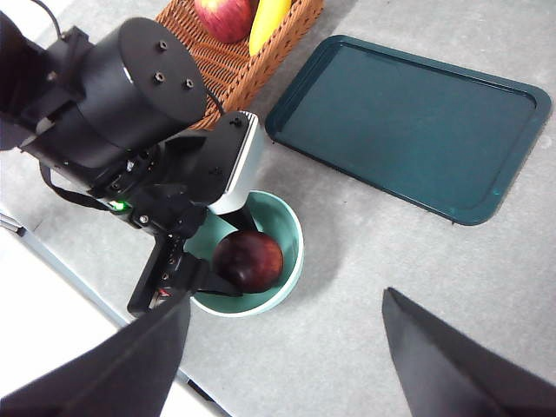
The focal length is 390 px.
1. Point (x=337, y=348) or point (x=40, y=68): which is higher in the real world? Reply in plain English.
Of point (x=337, y=348) and point (x=40, y=68), point (x=40, y=68) is higher.
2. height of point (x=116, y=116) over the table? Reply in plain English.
Point (x=116, y=116) is 0.236 m above the table.
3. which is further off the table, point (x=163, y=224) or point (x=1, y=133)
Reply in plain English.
Of point (x=163, y=224) and point (x=1, y=133), point (x=1, y=133) is higher.
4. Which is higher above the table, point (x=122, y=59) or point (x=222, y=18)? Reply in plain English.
The one that's higher is point (x=122, y=59).
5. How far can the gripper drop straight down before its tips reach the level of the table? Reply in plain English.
The fingertips are 0.246 m off the table.
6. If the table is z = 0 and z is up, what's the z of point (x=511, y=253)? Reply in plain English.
Measured up from the table, point (x=511, y=253) is at 0.000 m.
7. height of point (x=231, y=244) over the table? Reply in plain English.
Point (x=231, y=244) is 0.071 m above the table.
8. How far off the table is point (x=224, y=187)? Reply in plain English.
Relative to the table, the height of point (x=224, y=187) is 0.168 m.
